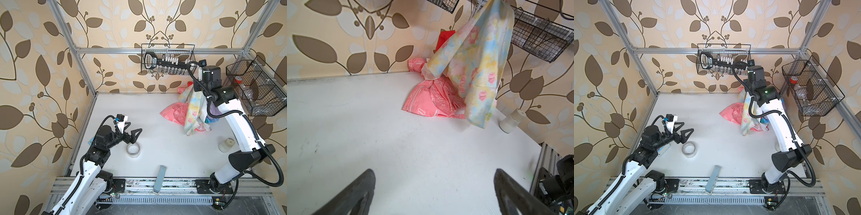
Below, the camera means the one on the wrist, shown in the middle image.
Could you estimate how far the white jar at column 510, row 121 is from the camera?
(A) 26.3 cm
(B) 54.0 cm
B
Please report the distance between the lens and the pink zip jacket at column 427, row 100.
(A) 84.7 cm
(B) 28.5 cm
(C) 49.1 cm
C
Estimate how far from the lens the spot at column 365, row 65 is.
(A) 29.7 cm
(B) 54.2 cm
B
